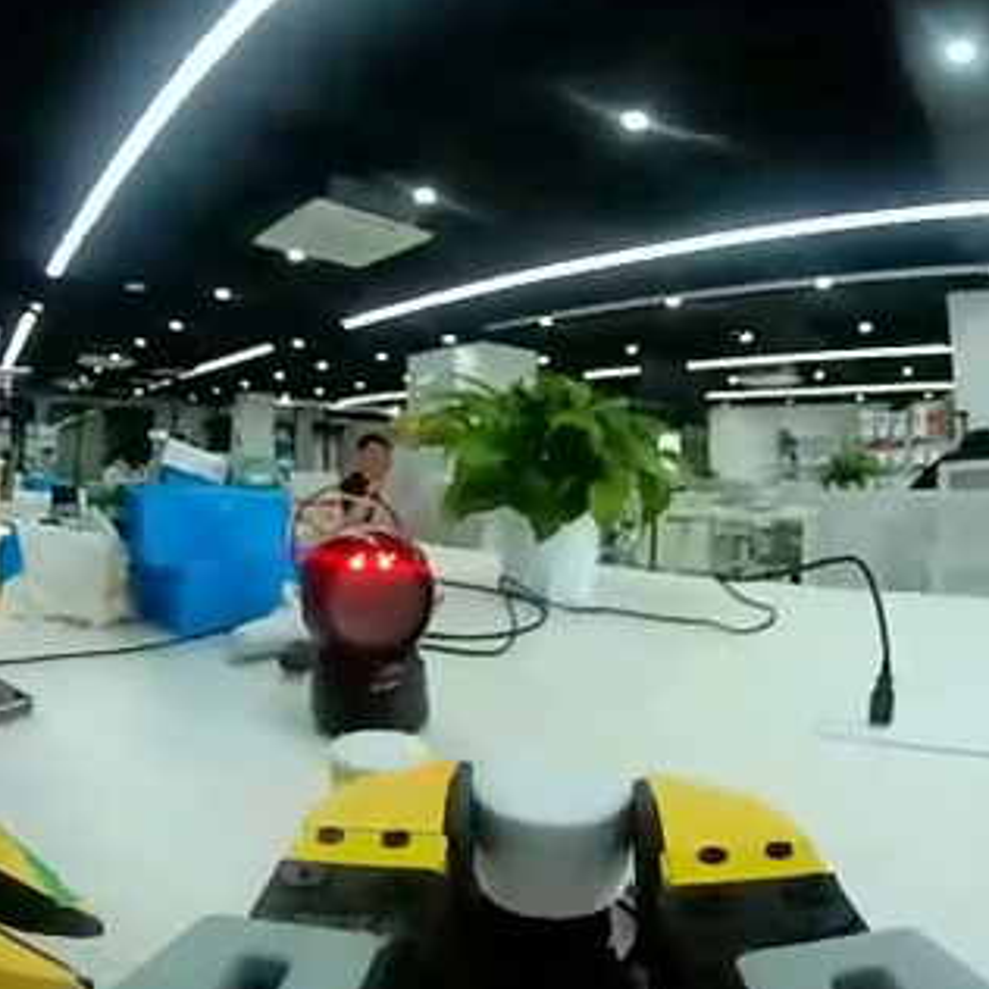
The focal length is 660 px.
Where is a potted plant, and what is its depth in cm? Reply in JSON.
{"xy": [561, 464], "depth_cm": 82.9}
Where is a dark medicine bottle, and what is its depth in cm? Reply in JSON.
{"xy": [527, 968], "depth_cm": 9.1}
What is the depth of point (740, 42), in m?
2.464
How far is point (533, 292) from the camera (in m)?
5.009
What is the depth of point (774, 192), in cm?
364.2
